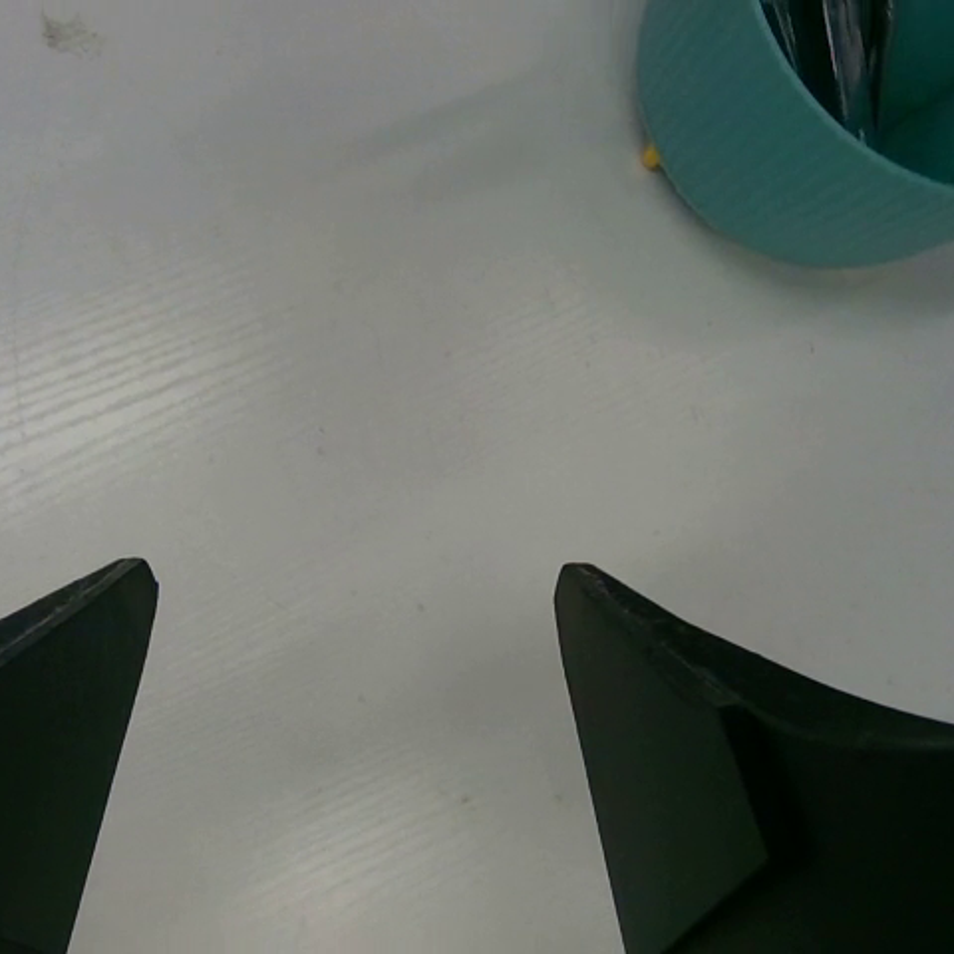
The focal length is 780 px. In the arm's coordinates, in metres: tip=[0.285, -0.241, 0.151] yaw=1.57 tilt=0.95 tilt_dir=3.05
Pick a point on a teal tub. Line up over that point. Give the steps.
Teal tub: pixel (790, 171)
Spot straight below the gripper: (323, 559)
Error right in the image ~ 0.134 m
Error up in the image ~ 0.116 m
Image right, in the arm's axes = (cos(yaw), sin(yaw)) = (cos(1.57), sin(1.57)) = (0.001, 1.000)
Image up, in the arm's axes = (-sin(yaw), cos(yaw)) = (-1.000, 0.001)
Move = error right * image right + error up * image up = 0.134 * (0.001, 1.000) + 0.116 * (-1.000, 0.001) = (-0.116, 0.134) m
New position = tip + move = (0.285, -0.241) + (-0.116, 0.134) = (0.169, -0.107) m
Distance to move = sqrt((-0.116)**2 + 0.134**2) = 0.177 m
Lined up already (within 0.02 m)? 0.177 >= 0.02, so no
